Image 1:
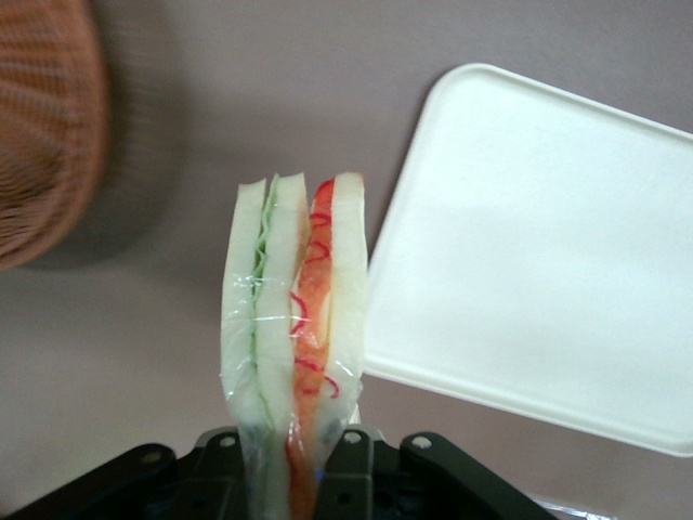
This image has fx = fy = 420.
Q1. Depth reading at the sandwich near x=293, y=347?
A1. 11.7 centimetres

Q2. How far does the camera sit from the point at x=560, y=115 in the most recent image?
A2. 30.2 centimetres

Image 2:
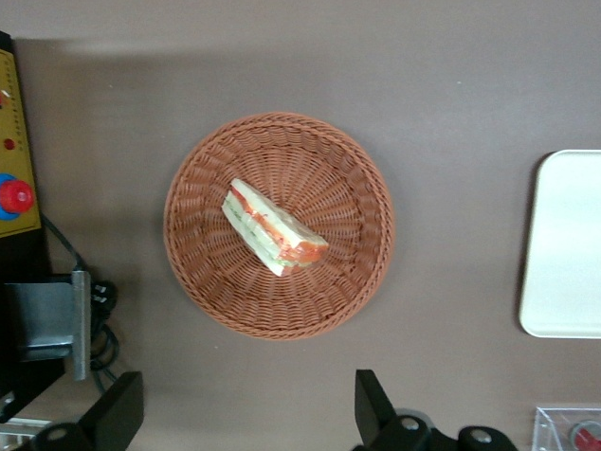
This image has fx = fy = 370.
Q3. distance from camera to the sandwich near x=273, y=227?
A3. 41.3 centimetres

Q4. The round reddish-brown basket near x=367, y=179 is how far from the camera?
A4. 45.2 centimetres

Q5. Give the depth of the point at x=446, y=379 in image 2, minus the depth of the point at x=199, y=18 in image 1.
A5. 26.2 centimetres

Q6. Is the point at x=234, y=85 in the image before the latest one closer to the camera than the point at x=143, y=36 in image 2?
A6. Yep

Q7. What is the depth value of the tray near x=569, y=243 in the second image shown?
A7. 50.5 centimetres

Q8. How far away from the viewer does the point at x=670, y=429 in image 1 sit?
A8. 40.5 centimetres

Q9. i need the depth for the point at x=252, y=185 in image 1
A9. 14.2 centimetres

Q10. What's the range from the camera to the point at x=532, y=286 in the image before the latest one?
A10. 35.4 centimetres

